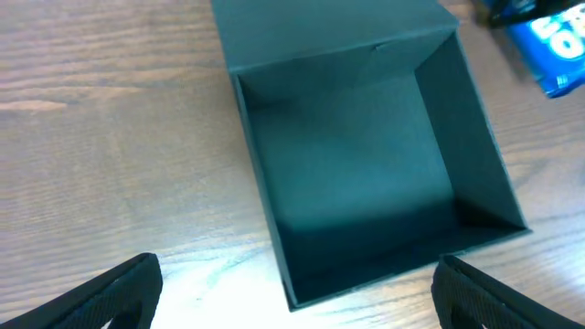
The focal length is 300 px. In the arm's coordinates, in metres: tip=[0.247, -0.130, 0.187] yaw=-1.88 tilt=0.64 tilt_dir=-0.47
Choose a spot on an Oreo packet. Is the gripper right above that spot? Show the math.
Oreo packet: pixel (549, 37)
Going straight down, the gripper lands at: (272, 239)
Error right in the picture ≈ 0.287 m
Error up in the picture ≈ 0.205 m
Picture right, in the arm's axes = (cos(yaw), sin(yaw)) = (cos(-1.88), sin(-1.88)) = (-0.304, -0.953)
Picture up, in the arm's axes = (-sin(yaw), cos(yaw)) = (0.953, -0.304)
Move = error right × picture right + error up × picture up = 0.287 × (-0.304, -0.953) + 0.205 × (0.953, -0.304) = (0.108, -0.336) m
Goal = tip + move = (0.247, -0.130) + (0.108, -0.336) = (0.355, -0.466) m
Length of the move = √(0.108² + (-0.336)²) = 0.353 m
Lined up (within 0.02 m)? 0.353 ≥ 0.02, so no
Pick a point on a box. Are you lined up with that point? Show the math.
Box: pixel (387, 193)
Going straight down, the gripper lands at: (272, 239)
Error right in the picture ≈ 0.120 m
Error up in the picture ≈ 0.042 m
Picture right, in the arm's axes = (cos(yaw), sin(yaw)) = (cos(-1.88), sin(-1.88)) = (-0.304, -0.953)
Picture up, in the arm's axes = (-sin(yaw), cos(yaw)) = (0.953, -0.304)
Move = error right × picture right + error up × picture up = 0.120 × (-0.304, -0.953) + 0.042 × (0.953, -0.304) = (0.004, -0.127) m
Goal = tip + move = (0.247, -0.130) + (0.004, -0.127) = (0.251, -0.257) m
Length of the move = √(0.004² + (-0.127)²) = 0.127 m
Lined up (within 0.02 m)? 0.127 ≥ 0.02, so no
